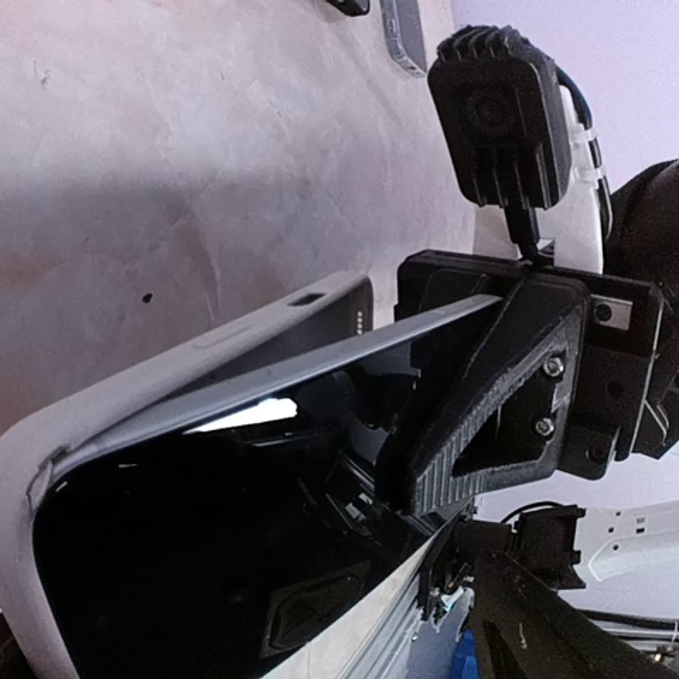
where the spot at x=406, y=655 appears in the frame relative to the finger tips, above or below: below
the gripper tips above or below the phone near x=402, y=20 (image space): below
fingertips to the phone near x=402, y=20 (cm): 9 to the right; 16 up; 31 forward
